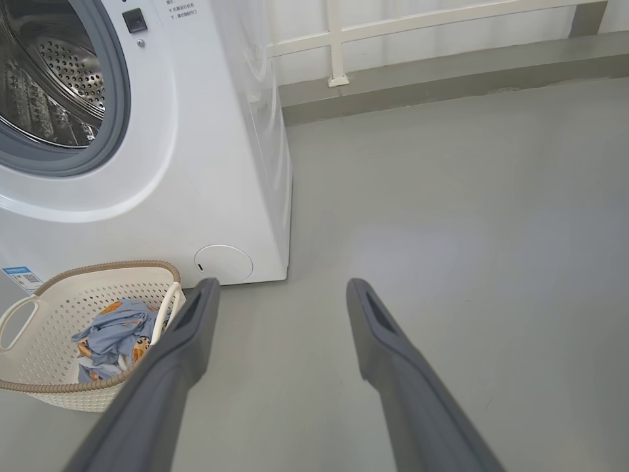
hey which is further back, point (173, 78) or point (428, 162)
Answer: That's point (428, 162).
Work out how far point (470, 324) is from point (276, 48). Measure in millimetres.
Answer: My estimate is 971 millimeters.
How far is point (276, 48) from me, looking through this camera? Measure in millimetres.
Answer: It's 1034 millimeters away.
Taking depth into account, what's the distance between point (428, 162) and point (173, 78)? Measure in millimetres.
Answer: Just about 643 millimeters.
